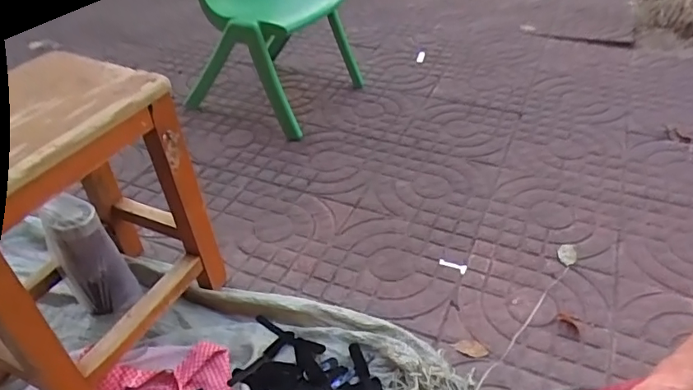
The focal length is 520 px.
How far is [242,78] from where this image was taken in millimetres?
1342

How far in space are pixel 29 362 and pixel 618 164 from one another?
1098mm

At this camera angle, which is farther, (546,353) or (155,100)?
(546,353)

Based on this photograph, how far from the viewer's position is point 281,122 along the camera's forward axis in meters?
1.153

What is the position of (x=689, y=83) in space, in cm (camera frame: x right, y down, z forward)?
(87.2, -28.4, 131.8)

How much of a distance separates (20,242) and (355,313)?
0.651m

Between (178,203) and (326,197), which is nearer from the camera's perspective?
(178,203)

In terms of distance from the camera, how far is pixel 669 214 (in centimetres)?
97.2

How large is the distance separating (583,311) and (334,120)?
67.8 centimetres

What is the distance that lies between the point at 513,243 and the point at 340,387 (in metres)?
0.420

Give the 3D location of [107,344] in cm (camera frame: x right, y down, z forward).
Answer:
(-32.1, 20.1, 69.6)

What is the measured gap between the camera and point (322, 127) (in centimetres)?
120.3

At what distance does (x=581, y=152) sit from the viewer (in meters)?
1.136

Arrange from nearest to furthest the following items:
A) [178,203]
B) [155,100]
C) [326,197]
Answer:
[155,100] → [178,203] → [326,197]

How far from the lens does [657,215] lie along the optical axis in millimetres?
973

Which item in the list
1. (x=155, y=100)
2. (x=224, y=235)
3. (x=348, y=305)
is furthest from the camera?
(x=224, y=235)

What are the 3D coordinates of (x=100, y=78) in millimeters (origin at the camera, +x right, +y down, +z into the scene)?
(-305, -145, 644)

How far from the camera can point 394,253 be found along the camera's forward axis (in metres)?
0.927

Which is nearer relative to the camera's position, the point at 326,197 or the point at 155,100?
the point at 155,100

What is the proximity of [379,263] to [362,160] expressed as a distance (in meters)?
0.297

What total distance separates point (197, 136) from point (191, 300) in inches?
19.47

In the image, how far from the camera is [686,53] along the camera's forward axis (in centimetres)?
146.9

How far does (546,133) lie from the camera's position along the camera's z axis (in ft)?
3.893
